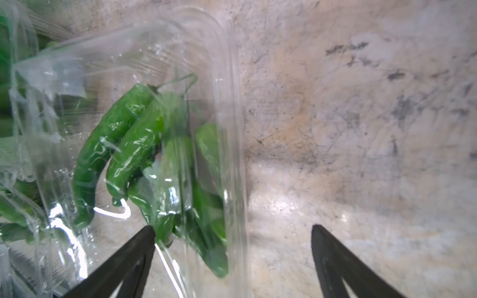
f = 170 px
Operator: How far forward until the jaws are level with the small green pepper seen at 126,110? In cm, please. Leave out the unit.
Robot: 5.0
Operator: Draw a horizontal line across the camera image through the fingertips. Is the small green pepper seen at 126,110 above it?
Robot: yes
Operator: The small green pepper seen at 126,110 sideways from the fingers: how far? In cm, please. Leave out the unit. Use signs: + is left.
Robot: 7.5
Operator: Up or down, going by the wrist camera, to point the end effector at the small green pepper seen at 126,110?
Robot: up
